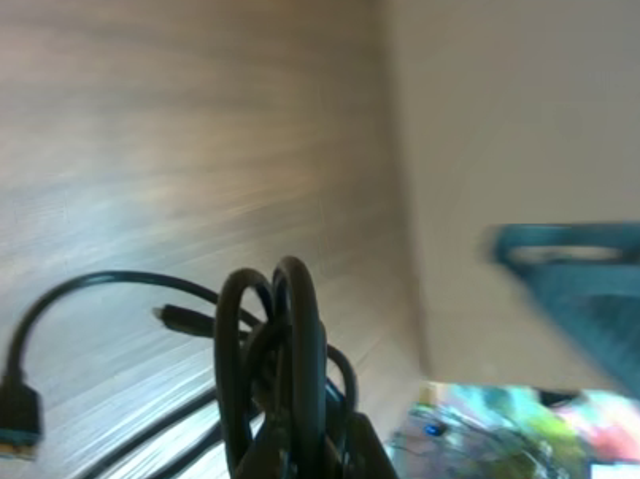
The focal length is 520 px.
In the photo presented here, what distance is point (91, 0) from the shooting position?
1.196 ft

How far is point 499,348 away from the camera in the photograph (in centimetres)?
86.8

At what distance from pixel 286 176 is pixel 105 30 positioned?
9.48 inches

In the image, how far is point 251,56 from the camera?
1.715 ft

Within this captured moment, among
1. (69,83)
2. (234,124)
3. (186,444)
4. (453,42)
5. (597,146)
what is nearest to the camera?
(69,83)

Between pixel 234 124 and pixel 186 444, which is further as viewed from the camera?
pixel 234 124

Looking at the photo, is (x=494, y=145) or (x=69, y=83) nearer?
(x=69, y=83)

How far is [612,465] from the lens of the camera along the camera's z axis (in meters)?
2.231

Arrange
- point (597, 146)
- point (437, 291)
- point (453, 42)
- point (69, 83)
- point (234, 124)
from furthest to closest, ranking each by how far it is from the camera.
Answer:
1. point (437, 291)
2. point (453, 42)
3. point (597, 146)
4. point (234, 124)
5. point (69, 83)

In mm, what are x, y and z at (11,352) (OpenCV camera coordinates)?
(-184, 68, 303)

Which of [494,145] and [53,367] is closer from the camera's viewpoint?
[53,367]

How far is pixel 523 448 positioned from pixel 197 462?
7.683 ft

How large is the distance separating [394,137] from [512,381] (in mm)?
460

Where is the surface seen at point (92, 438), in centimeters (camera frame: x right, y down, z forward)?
(-15.6, 13.7, 34.6)

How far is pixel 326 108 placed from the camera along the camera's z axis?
0.652m

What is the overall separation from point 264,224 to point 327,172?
0.151 m

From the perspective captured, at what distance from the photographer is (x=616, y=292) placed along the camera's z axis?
0.565ft

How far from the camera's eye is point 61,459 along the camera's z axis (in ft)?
1.066

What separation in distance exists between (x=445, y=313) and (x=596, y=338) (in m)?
0.745

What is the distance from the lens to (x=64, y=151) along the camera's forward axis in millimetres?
340

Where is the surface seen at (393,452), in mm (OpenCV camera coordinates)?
(380, 1111, 2636)

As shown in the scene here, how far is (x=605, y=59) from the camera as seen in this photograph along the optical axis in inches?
28.03

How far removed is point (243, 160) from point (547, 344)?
60.3 cm
